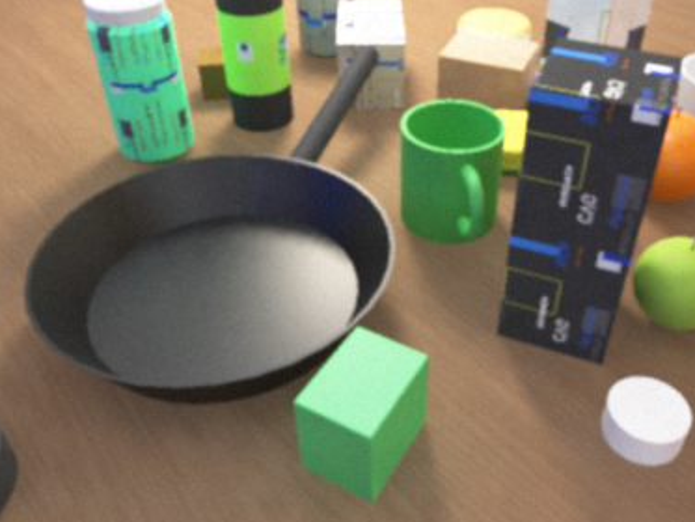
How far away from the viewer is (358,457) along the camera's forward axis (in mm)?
368

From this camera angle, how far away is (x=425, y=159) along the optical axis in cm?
51.4

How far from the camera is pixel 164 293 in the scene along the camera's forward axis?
519mm

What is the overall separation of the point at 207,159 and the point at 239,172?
0.027 metres

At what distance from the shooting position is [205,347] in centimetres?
47.7

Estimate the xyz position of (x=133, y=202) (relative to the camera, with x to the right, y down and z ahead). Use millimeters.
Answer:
(-163, -46, 560)

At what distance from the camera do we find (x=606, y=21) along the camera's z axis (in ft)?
1.966

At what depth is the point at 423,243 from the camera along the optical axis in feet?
1.827

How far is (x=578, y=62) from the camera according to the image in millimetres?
378

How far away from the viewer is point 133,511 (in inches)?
15.53

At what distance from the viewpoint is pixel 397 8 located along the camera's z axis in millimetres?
749

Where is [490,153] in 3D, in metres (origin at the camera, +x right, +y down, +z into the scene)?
(0.105, -0.079, 0.510)

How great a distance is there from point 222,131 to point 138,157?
88 millimetres

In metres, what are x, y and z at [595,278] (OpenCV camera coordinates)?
(0.148, 0.011, 0.413)
